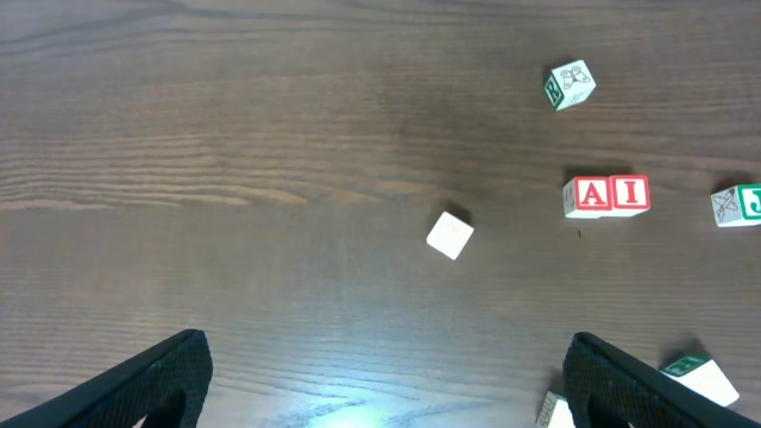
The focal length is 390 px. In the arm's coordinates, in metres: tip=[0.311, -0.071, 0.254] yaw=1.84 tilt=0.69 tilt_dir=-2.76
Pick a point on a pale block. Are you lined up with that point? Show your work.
Pale block: pixel (735, 201)
Going straight down, the gripper lands at: (409, 318)
Gap right in the image ≈ 0.270 m
Gap up in the image ≈ 0.097 m
Image right, in the arm's axes = (cos(yaw), sin(yaw)) = (cos(1.84), sin(1.84)) = (-0.266, 0.964)
Image up, in the arm's axes = (-sin(yaw), cos(yaw)) = (-0.964, -0.266)
Move = gap right · image right + gap up · image up = 0.270 · (-0.266, 0.964) + 0.097 · (-0.964, -0.266) = (-0.165, 0.234) m
Target = tip + move = (0.311, -0.071) + (-0.165, 0.234) = (0.146, 0.163) m
Length of the move = √((-0.165)² + 0.234²) = 0.286 m
Lined up (within 0.02 m)? 0.286 ≥ 0.02, so no
